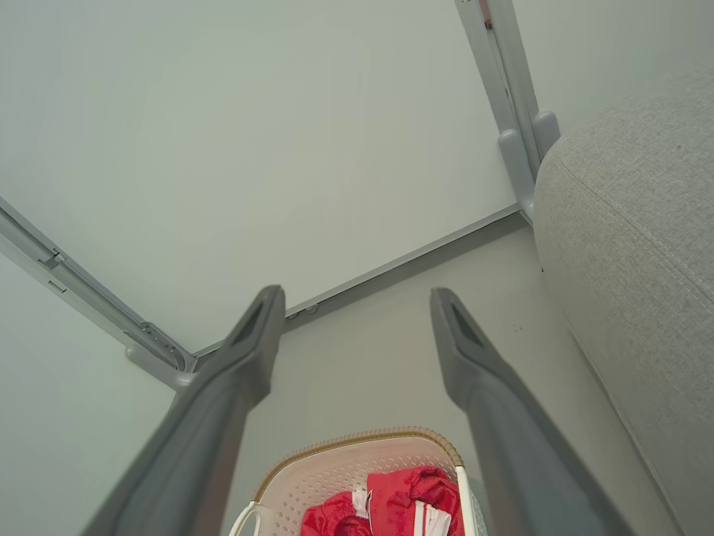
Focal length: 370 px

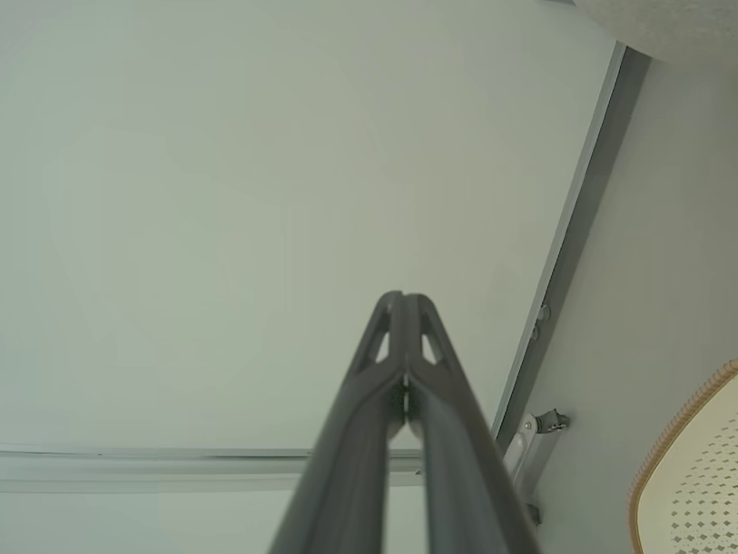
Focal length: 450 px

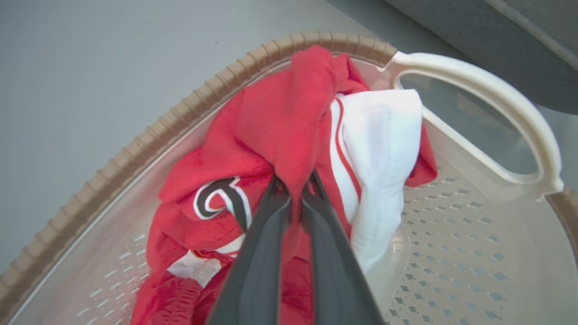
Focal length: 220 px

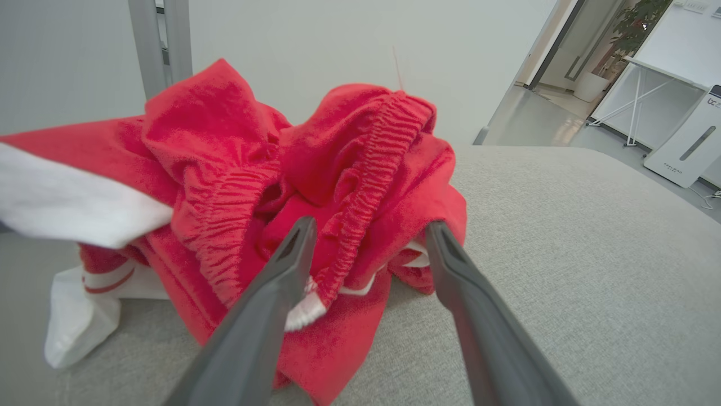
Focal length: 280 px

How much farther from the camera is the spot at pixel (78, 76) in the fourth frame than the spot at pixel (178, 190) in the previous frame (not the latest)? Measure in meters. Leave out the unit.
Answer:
0.310
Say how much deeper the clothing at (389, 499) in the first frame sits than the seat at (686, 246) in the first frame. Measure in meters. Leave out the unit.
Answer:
0.191
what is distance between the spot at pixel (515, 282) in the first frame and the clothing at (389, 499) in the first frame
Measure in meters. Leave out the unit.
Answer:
0.473
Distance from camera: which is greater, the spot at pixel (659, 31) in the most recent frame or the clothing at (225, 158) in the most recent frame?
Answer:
spot at pixel (659, 31) in the most recent frame
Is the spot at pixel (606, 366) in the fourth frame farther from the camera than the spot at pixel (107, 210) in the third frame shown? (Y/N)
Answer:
Y
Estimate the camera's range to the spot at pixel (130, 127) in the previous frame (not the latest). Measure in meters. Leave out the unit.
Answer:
0.264
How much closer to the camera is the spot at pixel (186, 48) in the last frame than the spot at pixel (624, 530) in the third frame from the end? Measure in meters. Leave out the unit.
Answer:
0.227
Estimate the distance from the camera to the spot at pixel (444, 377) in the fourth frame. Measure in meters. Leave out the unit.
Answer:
0.160
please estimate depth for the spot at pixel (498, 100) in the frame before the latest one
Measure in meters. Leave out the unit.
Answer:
0.102
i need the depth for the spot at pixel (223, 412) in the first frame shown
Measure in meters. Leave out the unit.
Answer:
0.071
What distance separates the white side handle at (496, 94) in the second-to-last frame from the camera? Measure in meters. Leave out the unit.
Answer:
0.101
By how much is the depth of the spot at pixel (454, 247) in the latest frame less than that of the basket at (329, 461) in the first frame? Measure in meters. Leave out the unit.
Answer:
0.412
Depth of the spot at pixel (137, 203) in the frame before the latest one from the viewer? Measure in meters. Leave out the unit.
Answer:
0.107
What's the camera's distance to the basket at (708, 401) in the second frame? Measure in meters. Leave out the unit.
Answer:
0.392
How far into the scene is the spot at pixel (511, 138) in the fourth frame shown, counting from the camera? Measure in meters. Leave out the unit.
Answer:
2.061
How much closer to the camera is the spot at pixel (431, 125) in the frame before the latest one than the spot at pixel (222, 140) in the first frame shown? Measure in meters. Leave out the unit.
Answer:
0.547
